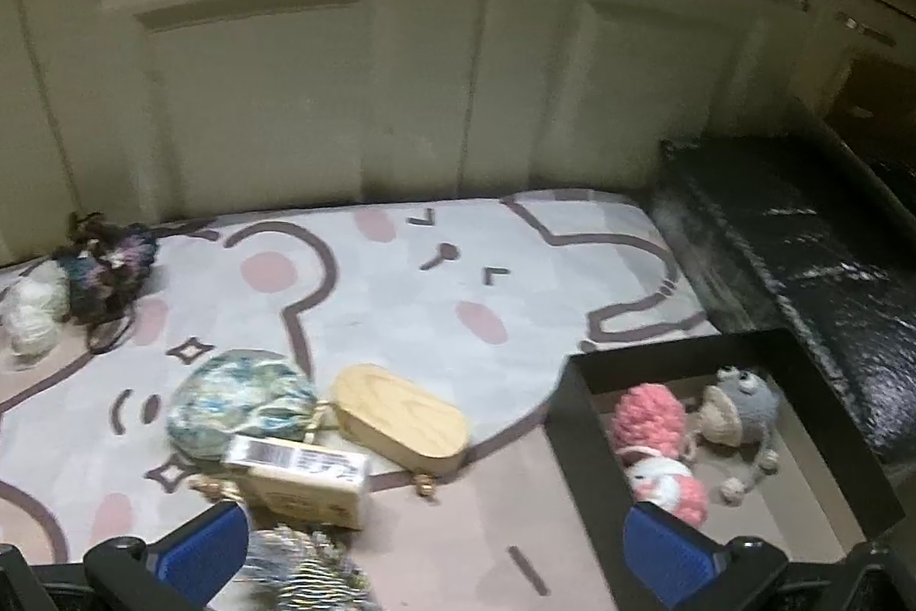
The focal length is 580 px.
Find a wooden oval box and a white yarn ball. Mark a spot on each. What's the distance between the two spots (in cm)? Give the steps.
Wooden oval box: at (403, 420), depth ≈ 35.2 cm
White yarn ball: at (34, 311), depth ≈ 37.0 cm
Gap across the image ≈ 30.2 cm
Depth gap = 37.0 − 35.2 = 1.8 cm
Distance = √(gap across the image² + depth gap²) = √(30.2² + 1.8²) = 30.3 cm
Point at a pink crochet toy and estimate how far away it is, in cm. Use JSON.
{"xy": [651, 420], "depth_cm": 33.0}
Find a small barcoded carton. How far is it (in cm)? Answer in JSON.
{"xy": [302, 478], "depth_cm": 28.9}
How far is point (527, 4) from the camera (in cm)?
38.6
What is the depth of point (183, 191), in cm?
45.5
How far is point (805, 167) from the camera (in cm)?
49.4
